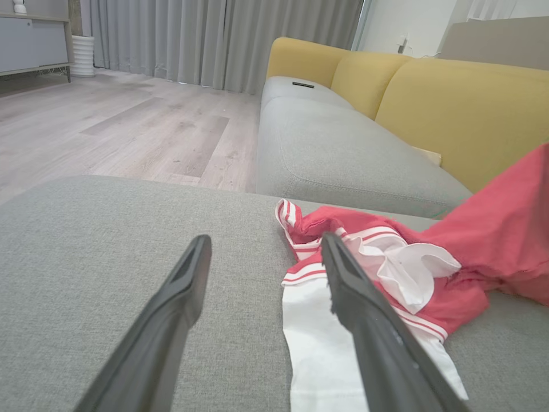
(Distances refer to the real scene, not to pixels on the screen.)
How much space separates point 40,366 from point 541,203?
486 millimetres

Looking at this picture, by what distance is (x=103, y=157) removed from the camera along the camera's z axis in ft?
4.190

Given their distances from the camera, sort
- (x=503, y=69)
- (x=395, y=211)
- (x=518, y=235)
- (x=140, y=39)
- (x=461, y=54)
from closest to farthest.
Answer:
(x=518, y=235) → (x=395, y=211) → (x=503, y=69) → (x=461, y=54) → (x=140, y=39)

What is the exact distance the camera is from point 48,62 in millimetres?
2075

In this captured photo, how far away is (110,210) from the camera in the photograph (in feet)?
1.090

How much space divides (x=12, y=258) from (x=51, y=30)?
2707mm

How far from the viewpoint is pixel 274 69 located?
8.940 feet

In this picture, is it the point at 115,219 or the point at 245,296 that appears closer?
the point at 245,296

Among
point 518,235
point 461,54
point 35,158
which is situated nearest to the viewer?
point 518,235

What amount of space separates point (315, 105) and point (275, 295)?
48.51 inches

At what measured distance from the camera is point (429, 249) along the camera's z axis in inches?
10.40

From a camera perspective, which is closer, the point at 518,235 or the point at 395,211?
the point at 518,235

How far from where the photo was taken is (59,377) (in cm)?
16.4

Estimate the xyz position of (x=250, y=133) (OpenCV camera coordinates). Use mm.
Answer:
(-172, -525, 2050)

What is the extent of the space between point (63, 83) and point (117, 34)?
126.0cm

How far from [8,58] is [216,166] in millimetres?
1650

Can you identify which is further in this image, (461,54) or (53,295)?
(461,54)

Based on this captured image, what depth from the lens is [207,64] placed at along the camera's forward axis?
11.064 feet

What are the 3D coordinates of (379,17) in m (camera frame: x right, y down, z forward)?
(0.965, -1.735, 2.627)

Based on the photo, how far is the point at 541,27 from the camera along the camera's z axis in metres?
1.028

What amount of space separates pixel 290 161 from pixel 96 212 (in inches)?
18.48

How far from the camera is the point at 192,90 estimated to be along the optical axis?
10.179ft

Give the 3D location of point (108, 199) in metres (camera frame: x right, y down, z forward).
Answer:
(-0.217, -0.008, 0.355)
